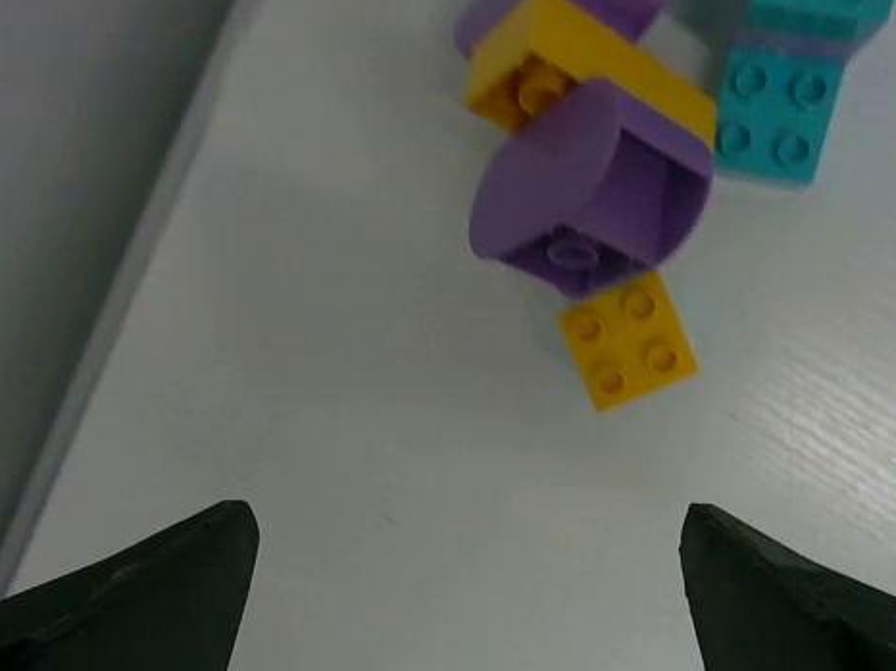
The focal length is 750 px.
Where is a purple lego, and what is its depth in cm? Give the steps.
Position in the image: (593, 195)
Edges: (541, 278), (646, 106)
Apparent size = √((646 - 541)² + (278 - 106)²) = 202 px
True size ≈ 5.2 cm
Distance from the camera = focal length · true size / apparent size = 750 · 5.2 / 202 = 19.3 cm
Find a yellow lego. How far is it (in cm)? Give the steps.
Position in the image: (627, 339)
Edges: (605, 290), (649, 391)
Apparent size = √((649 - 605)² + (391 - 290)²) = 110 px
True size ≈ 3.1 cm
Distance from the camera = focal length · true size / apparent size = 750 · 3.1 / 110 = 21.1 cm
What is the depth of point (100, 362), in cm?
30.0
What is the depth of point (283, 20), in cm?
25.4
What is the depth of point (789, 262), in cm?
23.4
